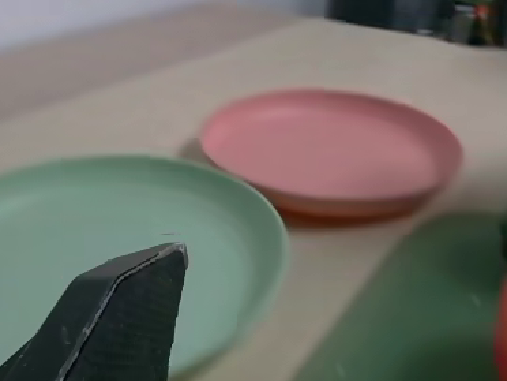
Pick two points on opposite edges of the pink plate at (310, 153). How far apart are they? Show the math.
Actual size ≈ 18.0 cm
Edges: (206, 153), (461, 153)
Apparent size = 461 - 206 = 255 px
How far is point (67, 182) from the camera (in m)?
0.318
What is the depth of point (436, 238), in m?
0.319
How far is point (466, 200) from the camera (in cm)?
36.4
